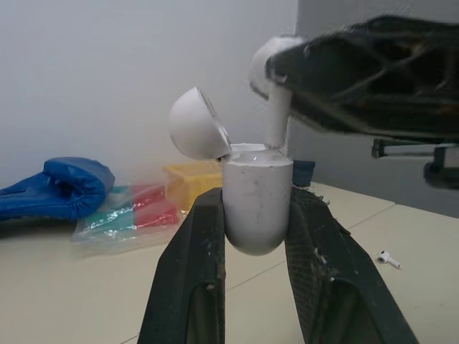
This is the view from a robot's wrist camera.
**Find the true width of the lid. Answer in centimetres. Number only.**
1.4

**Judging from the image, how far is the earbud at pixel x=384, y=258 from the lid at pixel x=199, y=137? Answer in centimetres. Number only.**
39.6

